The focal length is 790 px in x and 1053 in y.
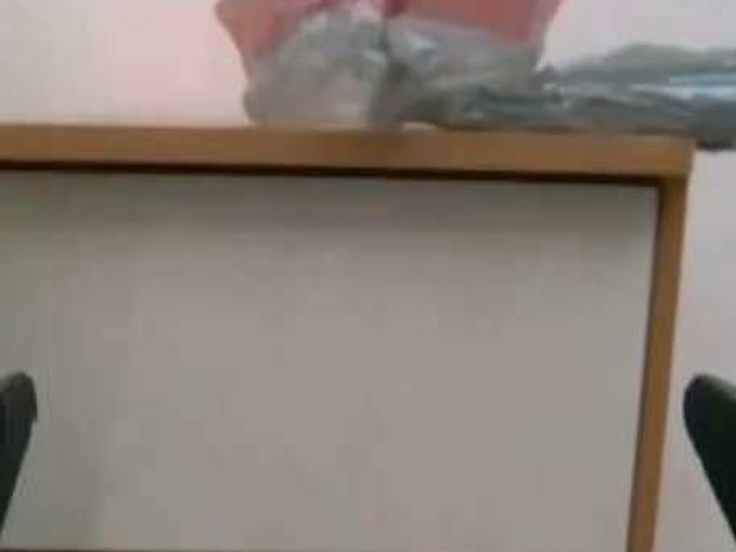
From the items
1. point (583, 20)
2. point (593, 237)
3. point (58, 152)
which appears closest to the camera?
point (58, 152)

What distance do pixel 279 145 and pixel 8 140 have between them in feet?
0.399

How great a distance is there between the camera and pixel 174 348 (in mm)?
376

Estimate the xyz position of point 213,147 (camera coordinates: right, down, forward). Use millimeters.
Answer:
(-70, -43, 351)

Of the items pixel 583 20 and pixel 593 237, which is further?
pixel 583 20

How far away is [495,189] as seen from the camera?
0.384m

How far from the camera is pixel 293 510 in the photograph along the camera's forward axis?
395 mm

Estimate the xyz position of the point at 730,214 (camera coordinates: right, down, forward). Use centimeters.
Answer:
(32.3, -3.9, 75.0)

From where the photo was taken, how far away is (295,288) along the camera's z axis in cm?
37.9

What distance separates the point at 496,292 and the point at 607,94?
12.6cm

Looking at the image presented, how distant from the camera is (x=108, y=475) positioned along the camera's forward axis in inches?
14.99

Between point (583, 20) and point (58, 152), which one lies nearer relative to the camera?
point (58, 152)

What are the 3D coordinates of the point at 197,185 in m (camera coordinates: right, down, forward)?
(-0.081, -0.032, 0.367)

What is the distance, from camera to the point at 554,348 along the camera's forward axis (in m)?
0.400

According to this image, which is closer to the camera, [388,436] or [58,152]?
[58,152]

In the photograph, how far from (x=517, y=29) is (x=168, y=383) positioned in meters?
0.208

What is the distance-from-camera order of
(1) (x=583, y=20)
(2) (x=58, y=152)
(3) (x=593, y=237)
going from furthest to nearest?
(1) (x=583, y=20) → (3) (x=593, y=237) → (2) (x=58, y=152)

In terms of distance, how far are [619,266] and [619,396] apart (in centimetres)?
5.0

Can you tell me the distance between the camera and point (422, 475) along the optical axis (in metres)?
0.400

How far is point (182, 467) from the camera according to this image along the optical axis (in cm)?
38.5

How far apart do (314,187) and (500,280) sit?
0.096 meters

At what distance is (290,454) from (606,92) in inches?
9.13

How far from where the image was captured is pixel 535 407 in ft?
1.321
